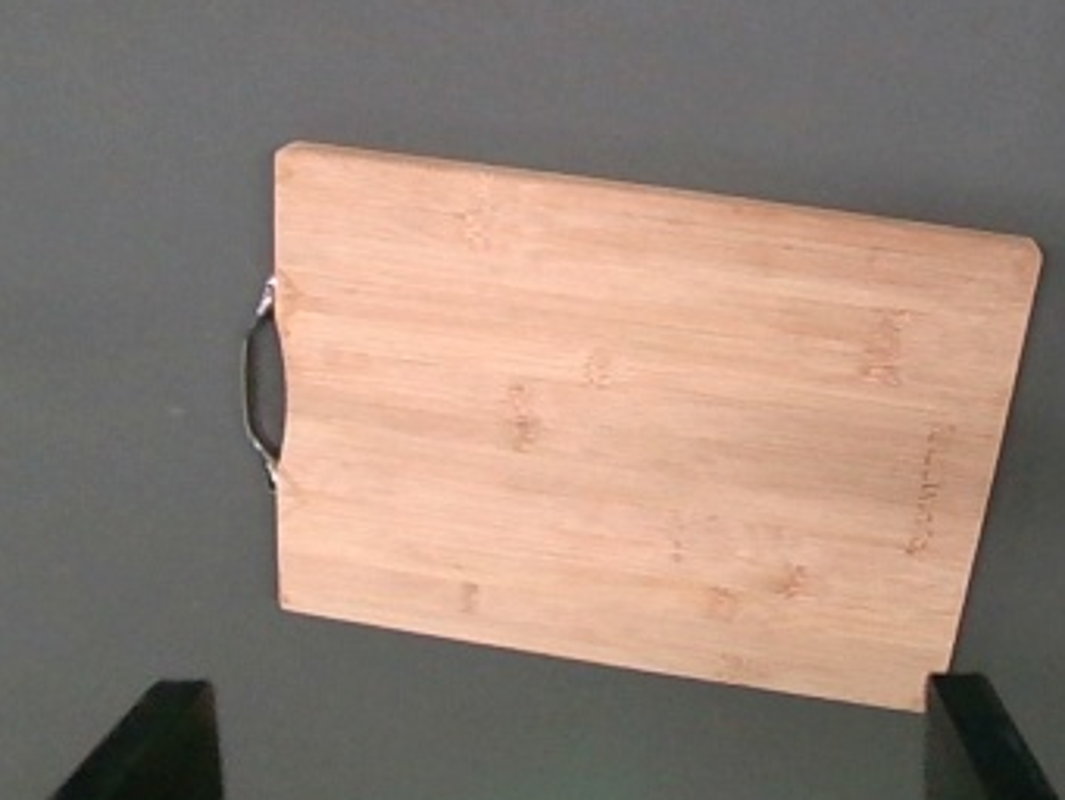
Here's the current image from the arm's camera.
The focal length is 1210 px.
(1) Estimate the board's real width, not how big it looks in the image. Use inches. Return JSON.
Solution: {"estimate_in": 12.8}
